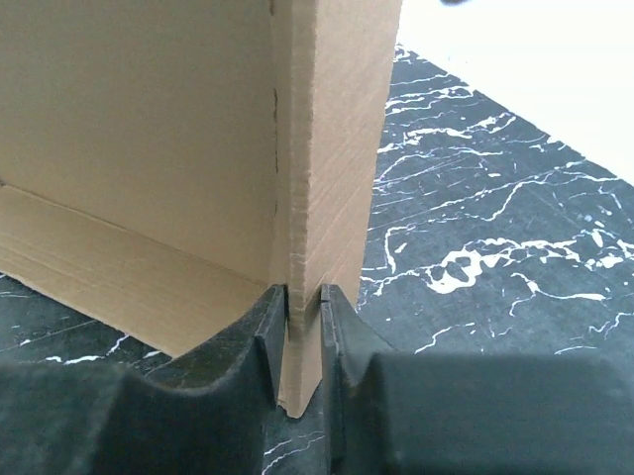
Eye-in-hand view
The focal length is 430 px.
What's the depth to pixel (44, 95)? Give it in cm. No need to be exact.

Looks like 21 centimetres.

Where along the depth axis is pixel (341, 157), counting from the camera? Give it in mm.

Close to 121 millimetres.

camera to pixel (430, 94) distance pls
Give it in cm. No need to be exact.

Depth: 42 centimetres.

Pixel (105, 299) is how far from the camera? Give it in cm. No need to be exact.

I'd say 22 centimetres.

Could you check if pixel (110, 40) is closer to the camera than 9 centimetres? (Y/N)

N.

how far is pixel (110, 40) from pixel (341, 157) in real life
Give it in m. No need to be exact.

0.11 metres

